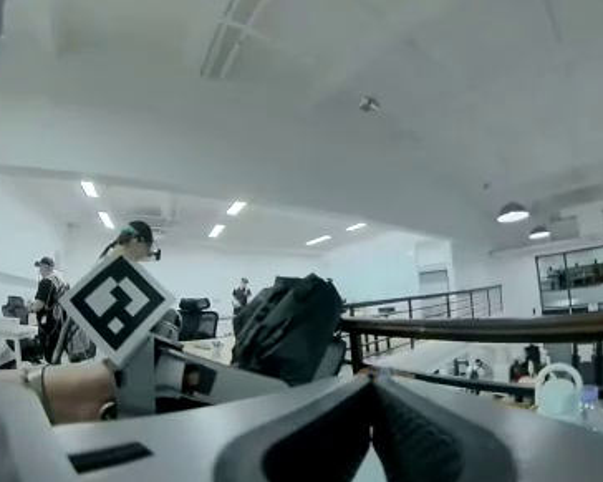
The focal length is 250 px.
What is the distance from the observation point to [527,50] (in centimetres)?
165.2

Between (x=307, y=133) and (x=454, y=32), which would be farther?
(x=307, y=133)

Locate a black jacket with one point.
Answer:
(287,323)

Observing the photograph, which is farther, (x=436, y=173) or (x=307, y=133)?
(x=436, y=173)

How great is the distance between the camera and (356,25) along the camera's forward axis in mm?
2026

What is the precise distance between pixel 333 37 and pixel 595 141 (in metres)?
4.605

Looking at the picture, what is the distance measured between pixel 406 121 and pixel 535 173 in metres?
3.062

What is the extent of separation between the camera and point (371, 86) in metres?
2.726

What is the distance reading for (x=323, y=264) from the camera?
6.599m

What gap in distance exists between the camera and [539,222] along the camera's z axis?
4.125m

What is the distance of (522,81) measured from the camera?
202.1cm

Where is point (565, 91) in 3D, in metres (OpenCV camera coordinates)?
(3.296, -2.119, 1.833)

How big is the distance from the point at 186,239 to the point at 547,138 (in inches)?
320.03

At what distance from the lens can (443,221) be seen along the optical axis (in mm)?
4241

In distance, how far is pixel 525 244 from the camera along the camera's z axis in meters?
4.538

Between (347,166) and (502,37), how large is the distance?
248.1cm

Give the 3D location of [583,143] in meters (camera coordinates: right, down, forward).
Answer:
(4.619, -1.821, 2.365)

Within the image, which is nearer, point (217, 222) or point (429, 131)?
point (429, 131)
